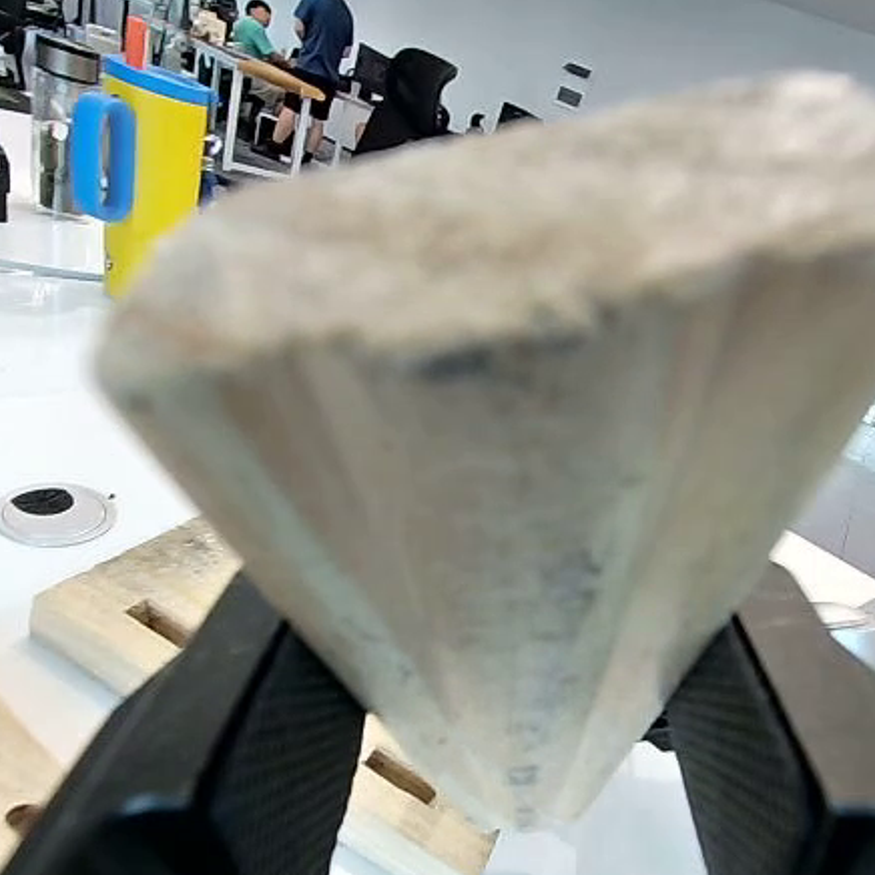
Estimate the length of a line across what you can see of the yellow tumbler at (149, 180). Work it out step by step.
True span ~ 11.1 cm
Endpoints: (70, 170), (199, 187)
Apparent span = sqrt((199 - 70)**2 + (187 - 170)**2) = 130 px
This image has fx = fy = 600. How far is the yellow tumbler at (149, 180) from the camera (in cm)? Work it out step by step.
Distance = focal length * true span / apparent span = 600 * 11.1 / 130 = 51.2 cm
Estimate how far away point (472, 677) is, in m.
0.07
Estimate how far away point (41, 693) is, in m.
0.27
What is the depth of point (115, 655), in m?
0.28
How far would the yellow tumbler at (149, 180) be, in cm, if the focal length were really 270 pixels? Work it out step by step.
Distance = focal length * true span / apparent span = 270 * 11.1 / 130 = 23.1 cm
